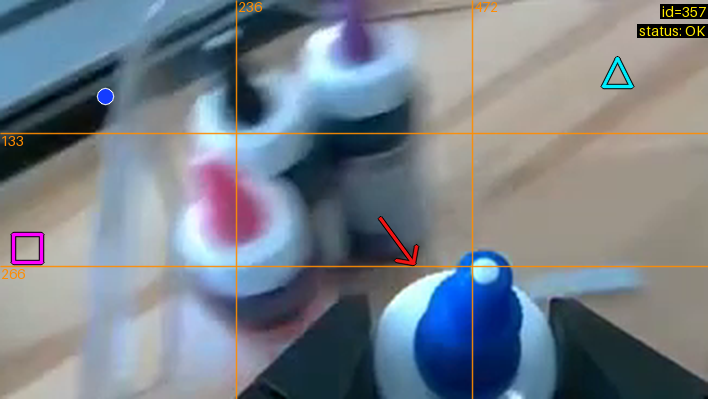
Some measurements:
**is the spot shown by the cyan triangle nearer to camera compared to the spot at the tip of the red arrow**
no

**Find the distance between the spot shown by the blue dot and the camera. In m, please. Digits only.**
0.326

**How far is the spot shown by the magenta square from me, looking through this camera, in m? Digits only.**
0.299

